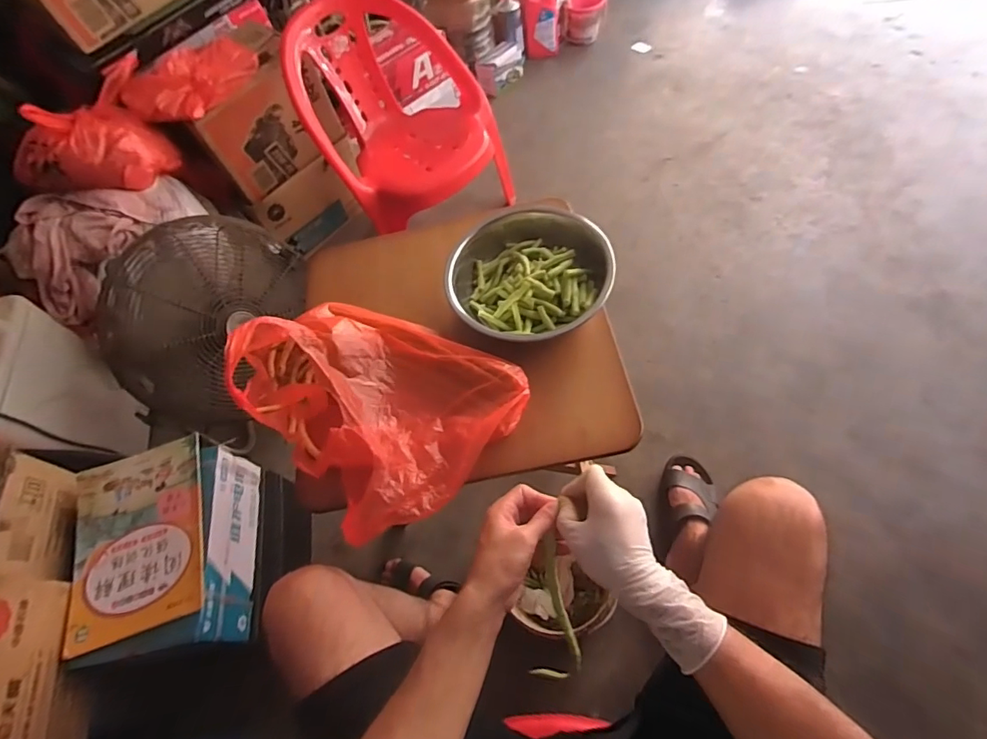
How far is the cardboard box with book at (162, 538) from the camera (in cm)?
83.7
